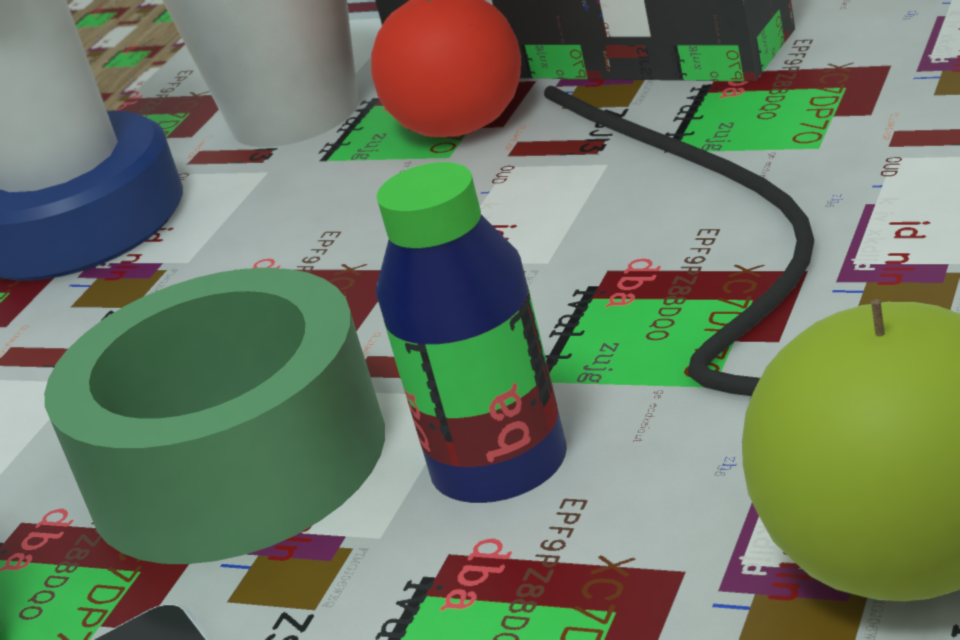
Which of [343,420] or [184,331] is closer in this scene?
[343,420]

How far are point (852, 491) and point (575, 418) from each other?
0.165 meters

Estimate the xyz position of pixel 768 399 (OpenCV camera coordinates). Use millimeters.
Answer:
(78, 22, 497)

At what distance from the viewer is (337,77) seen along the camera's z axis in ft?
2.830

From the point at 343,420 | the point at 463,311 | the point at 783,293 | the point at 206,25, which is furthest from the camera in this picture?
the point at 206,25

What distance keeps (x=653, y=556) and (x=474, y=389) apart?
7.6 cm

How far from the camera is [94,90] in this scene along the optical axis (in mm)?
808

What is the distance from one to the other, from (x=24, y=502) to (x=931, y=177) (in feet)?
1.186

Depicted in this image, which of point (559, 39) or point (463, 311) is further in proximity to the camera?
point (559, 39)

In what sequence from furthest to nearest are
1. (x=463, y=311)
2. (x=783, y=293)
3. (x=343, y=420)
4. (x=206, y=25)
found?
(x=206, y=25)
(x=783, y=293)
(x=343, y=420)
(x=463, y=311)

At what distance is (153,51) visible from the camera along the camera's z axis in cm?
328.3

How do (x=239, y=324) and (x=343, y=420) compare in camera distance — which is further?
(x=239, y=324)

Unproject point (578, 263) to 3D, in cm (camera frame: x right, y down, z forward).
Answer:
(3.8, -2.2, 71.3)

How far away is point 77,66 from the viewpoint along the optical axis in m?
0.793

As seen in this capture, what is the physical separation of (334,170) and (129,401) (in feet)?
0.698

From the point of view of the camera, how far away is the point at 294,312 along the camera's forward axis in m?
0.641

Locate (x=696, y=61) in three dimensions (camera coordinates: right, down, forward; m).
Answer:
(0.097, -0.115, 0.821)

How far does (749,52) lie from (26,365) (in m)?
0.337

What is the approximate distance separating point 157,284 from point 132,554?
189mm

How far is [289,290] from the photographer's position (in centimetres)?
64.6

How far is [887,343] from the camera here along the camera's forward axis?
0.485m

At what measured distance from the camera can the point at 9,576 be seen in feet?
2.038

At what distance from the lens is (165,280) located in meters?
0.779
